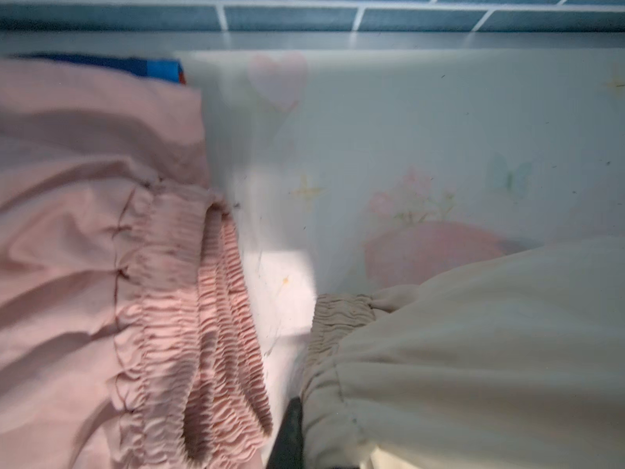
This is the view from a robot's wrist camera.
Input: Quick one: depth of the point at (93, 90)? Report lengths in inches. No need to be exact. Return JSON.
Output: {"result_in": 7}
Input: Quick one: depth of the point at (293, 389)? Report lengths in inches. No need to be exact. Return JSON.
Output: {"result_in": 9}
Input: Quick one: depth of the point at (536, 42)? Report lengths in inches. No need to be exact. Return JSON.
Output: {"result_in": 11}
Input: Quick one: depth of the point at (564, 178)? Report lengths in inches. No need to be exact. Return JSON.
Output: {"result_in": 11}
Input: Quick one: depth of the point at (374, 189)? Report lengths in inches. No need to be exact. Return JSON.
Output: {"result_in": 10}
